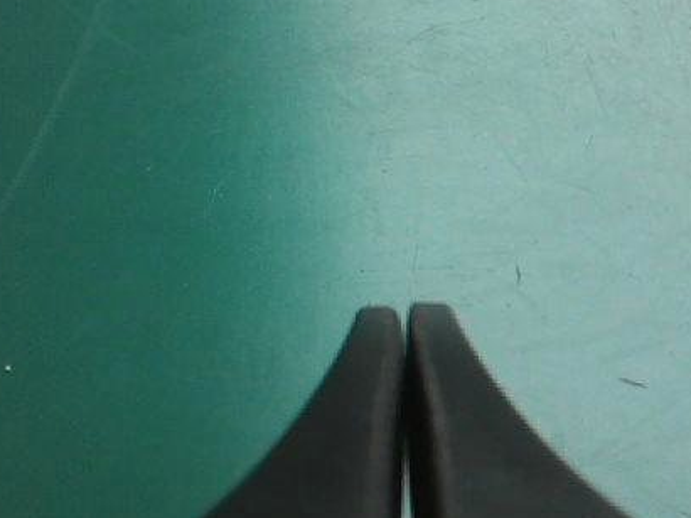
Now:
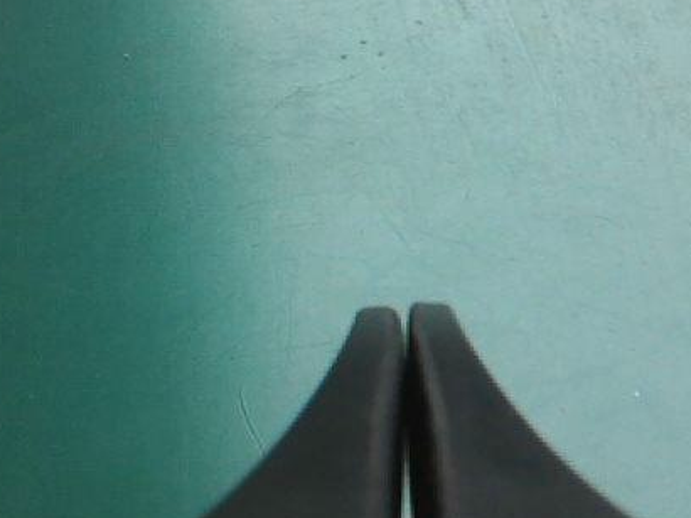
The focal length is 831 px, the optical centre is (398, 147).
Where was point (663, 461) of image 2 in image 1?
out of view
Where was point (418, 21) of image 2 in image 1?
out of view
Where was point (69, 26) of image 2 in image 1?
out of view
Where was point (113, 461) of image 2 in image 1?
[255, 352]
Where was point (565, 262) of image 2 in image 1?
[683, 215]
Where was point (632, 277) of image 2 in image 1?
out of view
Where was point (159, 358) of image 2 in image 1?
[296, 265]
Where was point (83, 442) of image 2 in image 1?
[228, 333]
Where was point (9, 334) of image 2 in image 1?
[164, 230]
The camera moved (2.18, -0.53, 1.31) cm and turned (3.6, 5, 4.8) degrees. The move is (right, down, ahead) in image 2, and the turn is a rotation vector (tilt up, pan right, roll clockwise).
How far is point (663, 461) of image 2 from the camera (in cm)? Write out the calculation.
Match in image 1: out of view, so can't triangulate
Depth ≈ 28.8 cm
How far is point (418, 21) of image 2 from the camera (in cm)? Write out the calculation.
Match in image 1: out of view, so can't triangulate
Depth ≈ 40.4 cm
